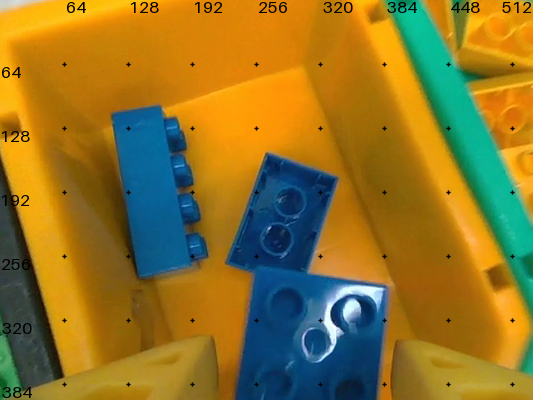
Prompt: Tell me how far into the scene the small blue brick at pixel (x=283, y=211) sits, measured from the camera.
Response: Around 6.9 in

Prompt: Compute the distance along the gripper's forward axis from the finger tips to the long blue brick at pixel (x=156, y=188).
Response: Around 3.2 in

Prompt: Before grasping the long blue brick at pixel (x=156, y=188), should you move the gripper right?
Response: No

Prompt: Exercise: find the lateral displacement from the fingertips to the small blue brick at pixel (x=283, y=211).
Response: 0.3 in left

